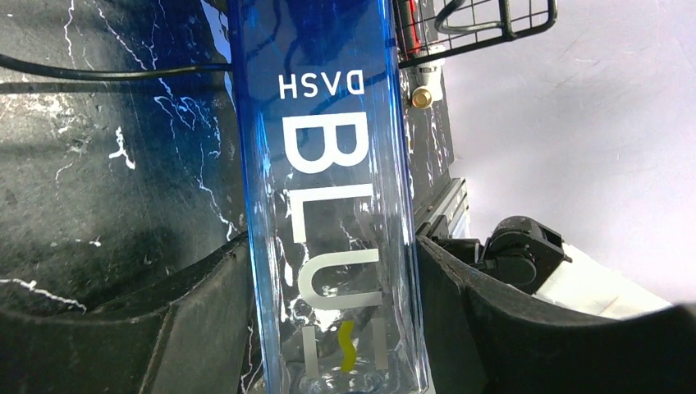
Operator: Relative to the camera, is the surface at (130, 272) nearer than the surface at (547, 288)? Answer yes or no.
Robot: yes
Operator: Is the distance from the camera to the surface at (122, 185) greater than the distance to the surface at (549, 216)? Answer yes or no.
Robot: no
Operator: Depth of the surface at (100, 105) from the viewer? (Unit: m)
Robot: 0.128 meters
